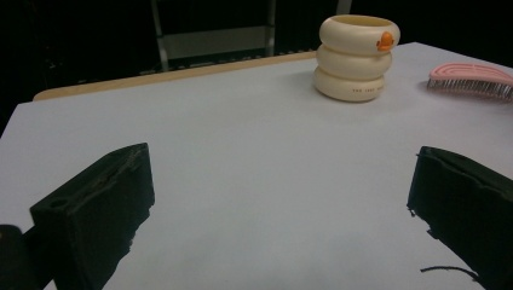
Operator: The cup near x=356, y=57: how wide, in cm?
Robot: 10.0 cm
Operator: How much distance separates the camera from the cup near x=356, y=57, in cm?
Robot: 33.2 cm
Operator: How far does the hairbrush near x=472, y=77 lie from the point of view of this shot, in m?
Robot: 0.376 m
